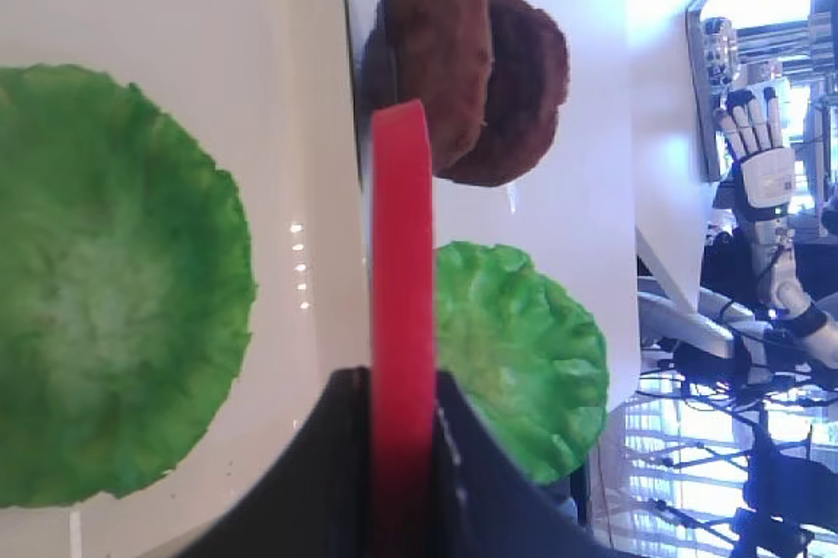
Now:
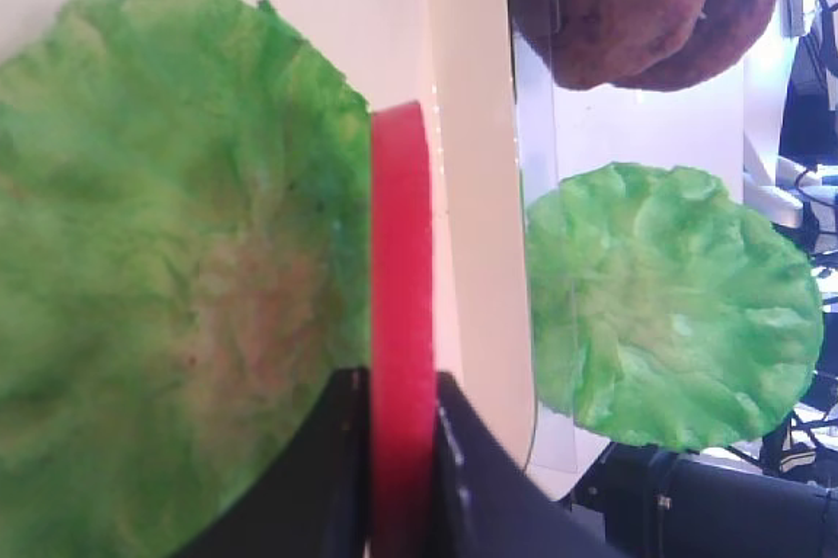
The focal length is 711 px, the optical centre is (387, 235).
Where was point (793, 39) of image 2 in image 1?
[712, 184]
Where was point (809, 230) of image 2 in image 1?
[741, 361]
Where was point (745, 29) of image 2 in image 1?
[534, 139]
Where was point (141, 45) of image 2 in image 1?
[37, 102]
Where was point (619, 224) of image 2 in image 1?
[458, 291]
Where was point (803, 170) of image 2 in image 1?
[728, 303]
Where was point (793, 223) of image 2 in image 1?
[725, 353]
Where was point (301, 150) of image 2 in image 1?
[159, 189]
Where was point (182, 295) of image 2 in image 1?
[50, 273]
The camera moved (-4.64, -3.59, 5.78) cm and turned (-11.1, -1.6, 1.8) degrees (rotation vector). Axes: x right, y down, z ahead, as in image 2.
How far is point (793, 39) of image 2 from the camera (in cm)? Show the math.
In image 1: (712, 184)
Lens distortion: small
Corrected for the turn = (712, 184) rotated by (11.1, 1.6, -1.8) degrees = (744, 29)
Parallax in x = 744 - 793 = -49 px
Pixels from centre = 744 - 387 = 357 px
Depth = (focal length × move right - pixels from centre × move ahead) / parallax = (711 × (-4.64) - 357 × 5.78) / (-49) = (-3299.04 - 2063.46) / (-49) = -5362.5 / (-49) = 109.4 cm
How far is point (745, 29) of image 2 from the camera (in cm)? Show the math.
In image 1: (534, 139)
Lens distortion: small
Corrected for the turn = (534, 139) rotated by (11.1, 1.6, -1.8) degrees = (557, -13)
Parallax in x = 557 - 745 = -188 px
Pixels from centre = 557 - 387 = 170 px
Depth = (focal length × move right - pixels from centre × move ahead) / parallax = (711 × (-4.64) - 170 × 5.78) / (-188) = (-3299.04 - 982.6) / (-188) = -4281.64 / (-188) = 22.8 cm
